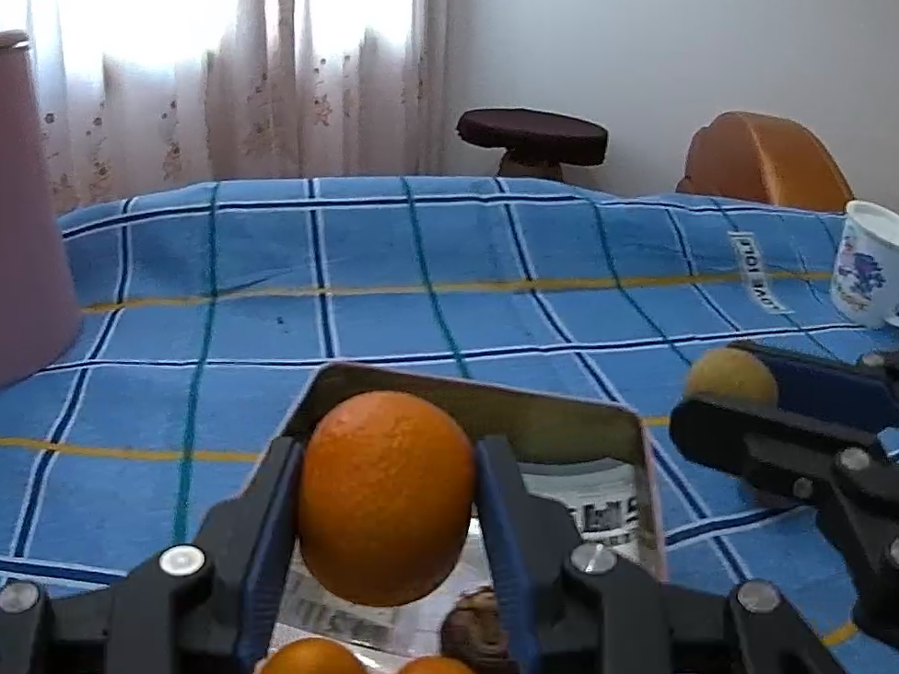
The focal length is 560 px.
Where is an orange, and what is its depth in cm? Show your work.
Position in the image: (386, 493)
Opposite edges: (299, 487), (470, 510)
Size in the image = √((470 - 299)² + (510 - 487)²) = 173 px
Actual size ≈ 3.3 cm
Distance from the camera = focal length × actual size / size in the image = 560 × 3.3 / 173 = 10.7 cm
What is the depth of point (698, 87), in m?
2.074
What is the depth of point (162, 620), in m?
0.063
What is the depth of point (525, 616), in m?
0.070
